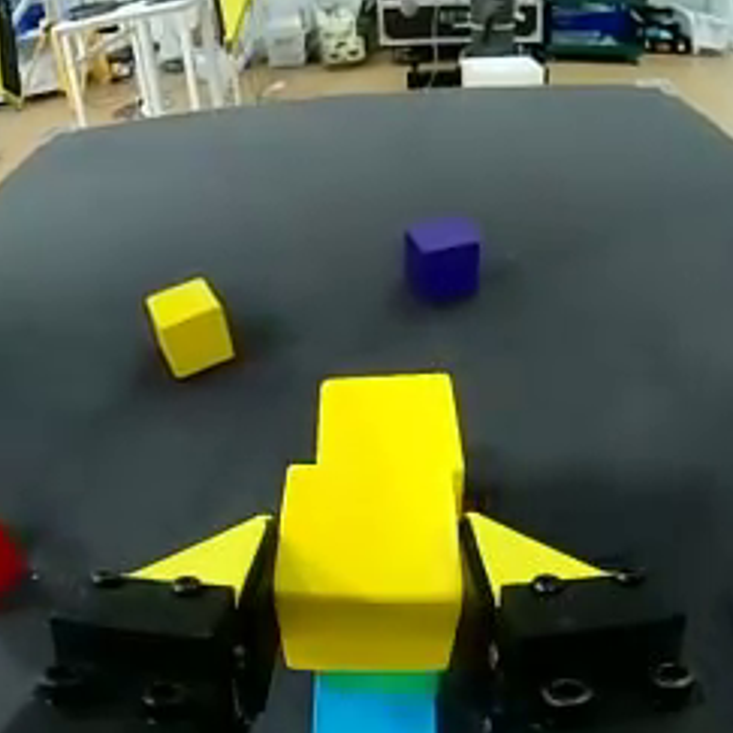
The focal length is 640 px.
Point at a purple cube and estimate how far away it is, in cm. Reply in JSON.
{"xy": [438, 257], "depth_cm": 31.4}
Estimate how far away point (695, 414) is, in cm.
24.5
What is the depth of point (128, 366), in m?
0.295
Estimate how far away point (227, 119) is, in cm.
59.5
